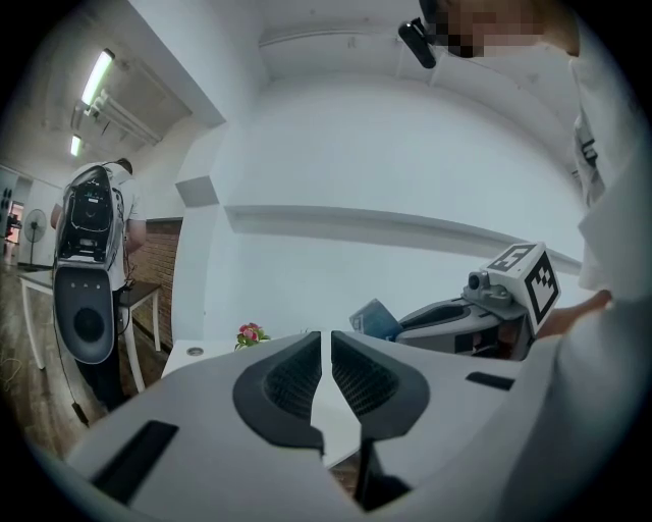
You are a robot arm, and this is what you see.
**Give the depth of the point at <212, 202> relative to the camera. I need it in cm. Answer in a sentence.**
The point at <212, 202> appears at a camera distance of 89cm.

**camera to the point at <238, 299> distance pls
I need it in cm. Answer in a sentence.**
Relative to the camera, the point at <238, 299> sits at a depth of 100cm.

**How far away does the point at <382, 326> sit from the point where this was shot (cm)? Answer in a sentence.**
The camera's distance to the point at <382, 326> comes out to 15cm.

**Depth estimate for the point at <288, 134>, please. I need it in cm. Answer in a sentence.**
In camera coordinates, the point at <288, 134> has a depth of 92cm.

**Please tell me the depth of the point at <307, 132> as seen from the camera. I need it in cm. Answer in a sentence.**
The z-distance from the camera to the point at <307, 132> is 91cm.

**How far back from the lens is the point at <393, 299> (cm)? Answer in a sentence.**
The camera sees the point at <393, 299> at a depth of 89cm.

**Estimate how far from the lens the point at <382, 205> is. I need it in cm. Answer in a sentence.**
As far as I can tell, the point at <382, 205> is 80cm from the camera.

